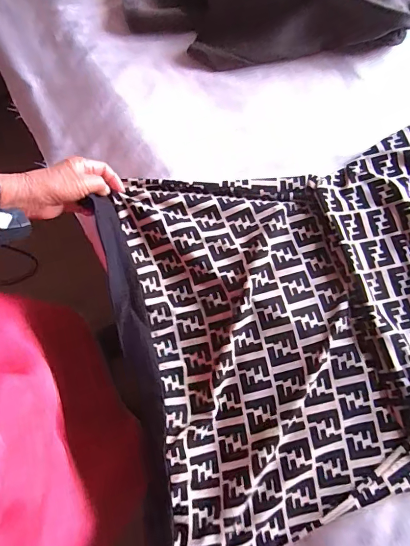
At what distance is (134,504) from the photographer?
1.959 feet

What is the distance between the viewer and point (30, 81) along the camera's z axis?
1.860 ft

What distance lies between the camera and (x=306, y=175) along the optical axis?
0.509 metres

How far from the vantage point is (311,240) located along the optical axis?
49.3cm

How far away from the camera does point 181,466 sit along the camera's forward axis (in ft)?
1.465

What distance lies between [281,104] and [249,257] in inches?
9.38

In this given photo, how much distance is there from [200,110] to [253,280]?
0.266m

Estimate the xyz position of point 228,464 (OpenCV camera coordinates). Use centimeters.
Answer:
(2.5, 20.0, 45.5)

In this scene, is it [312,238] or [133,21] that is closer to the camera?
[312,238]

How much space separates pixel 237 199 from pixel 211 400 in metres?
0.244

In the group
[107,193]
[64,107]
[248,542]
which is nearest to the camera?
[248,542]

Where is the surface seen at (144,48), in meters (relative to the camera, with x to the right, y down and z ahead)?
(-0.093, -0.349, 0.559)

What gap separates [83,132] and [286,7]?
13.25 inches

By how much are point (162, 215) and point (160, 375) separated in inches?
7.51

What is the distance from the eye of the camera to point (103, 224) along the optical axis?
0.484 meters

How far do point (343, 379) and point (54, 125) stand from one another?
1.730 feet

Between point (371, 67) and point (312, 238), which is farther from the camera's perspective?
point (371, 67)

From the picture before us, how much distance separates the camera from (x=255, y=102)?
543mm

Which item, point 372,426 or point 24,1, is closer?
point 372,426

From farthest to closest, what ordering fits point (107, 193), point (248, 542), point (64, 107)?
1. point (64, 107)
2. point (107, 193)
3. point (248, 542)

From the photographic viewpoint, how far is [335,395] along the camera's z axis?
1.508 ft

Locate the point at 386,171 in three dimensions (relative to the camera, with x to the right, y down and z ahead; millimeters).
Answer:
(240, -138, 505)

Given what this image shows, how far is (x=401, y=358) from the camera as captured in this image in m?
0.450
